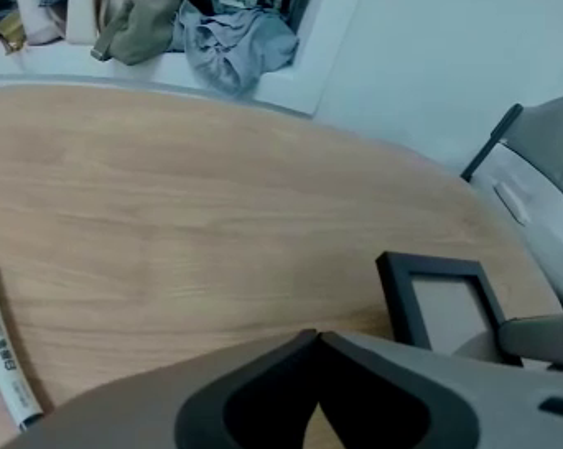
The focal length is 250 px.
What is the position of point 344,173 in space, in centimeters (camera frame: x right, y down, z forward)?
(7.4, -6.0, 28.2)

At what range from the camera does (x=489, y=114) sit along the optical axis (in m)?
0.735

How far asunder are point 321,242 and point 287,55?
28.12 inches

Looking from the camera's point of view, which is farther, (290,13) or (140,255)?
(290,13)

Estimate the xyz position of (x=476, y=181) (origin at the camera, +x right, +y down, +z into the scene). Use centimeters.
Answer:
(44.2, -9.5, 45.9)

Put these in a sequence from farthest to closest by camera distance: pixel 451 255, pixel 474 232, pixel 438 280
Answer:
pixel 474 232 → pixel 451 255 → pixel 438 280

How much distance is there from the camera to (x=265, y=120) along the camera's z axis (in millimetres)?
316

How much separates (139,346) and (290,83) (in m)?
0.739

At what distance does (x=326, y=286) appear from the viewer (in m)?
0.178

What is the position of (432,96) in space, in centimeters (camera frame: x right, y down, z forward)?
(51.4, -44.9, 70.3)

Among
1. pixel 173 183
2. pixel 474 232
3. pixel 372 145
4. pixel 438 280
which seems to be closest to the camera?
pixel 438 280

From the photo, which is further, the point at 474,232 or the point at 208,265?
the point at 474,232

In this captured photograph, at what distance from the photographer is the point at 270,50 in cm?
63.9

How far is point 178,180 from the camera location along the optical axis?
0.688ft

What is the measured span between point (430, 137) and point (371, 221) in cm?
84.0

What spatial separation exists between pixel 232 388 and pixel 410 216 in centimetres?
26.1

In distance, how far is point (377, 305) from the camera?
17.7 centimetres

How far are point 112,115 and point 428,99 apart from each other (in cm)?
90.0

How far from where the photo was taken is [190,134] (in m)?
0.255

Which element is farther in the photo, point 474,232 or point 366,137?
point 366,137

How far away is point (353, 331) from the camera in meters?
0.158

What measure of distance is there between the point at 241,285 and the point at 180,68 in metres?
0.691

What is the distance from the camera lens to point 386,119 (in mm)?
777
